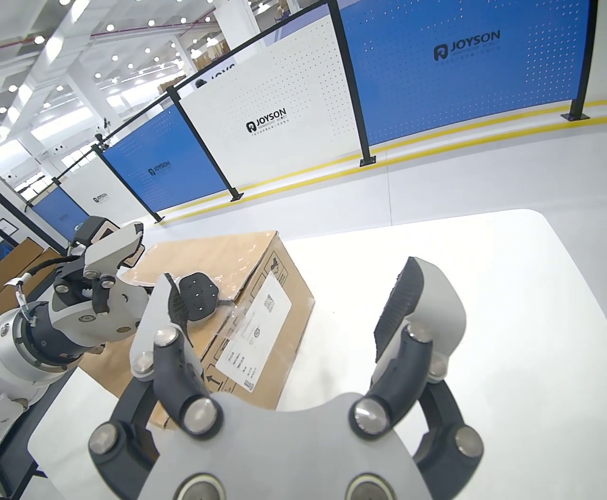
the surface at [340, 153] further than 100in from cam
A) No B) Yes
A
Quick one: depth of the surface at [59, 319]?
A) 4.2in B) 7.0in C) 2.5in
B
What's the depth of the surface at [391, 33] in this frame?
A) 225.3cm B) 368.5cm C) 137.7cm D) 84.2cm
C
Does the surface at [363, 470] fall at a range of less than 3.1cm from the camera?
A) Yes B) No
B
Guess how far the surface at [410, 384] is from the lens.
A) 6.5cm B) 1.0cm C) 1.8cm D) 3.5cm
A
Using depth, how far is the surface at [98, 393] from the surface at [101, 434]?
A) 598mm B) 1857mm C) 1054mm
A
